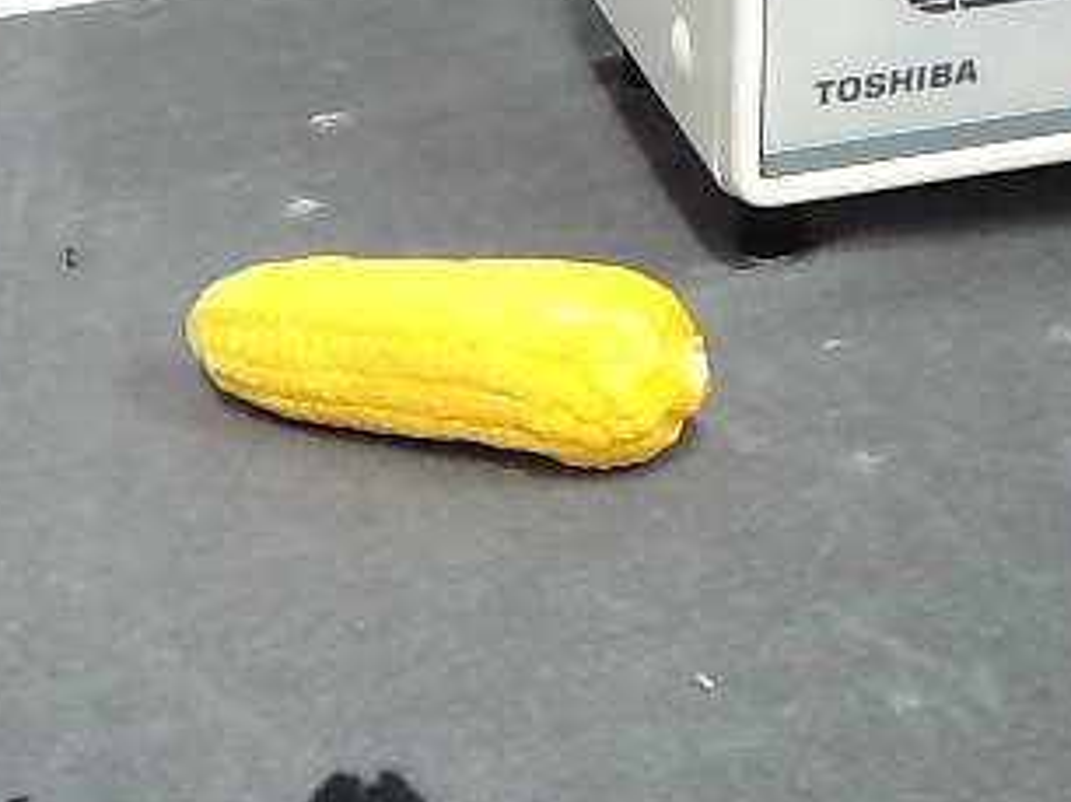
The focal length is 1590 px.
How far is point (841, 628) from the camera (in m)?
0.310
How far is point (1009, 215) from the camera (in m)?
0.442
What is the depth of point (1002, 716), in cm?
28.5
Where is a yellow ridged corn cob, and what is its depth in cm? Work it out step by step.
Pixel: (572, 362)
Edge pixels: (434, 434), (463, 262)
Apparent size = √((463 - 434)² + (434 - 262)²) = 174 px
True size ≈ 4.0 cm
Distance = focal length · true size / apparent size = 1590 · 4.0 / 174 = 36.6 cm
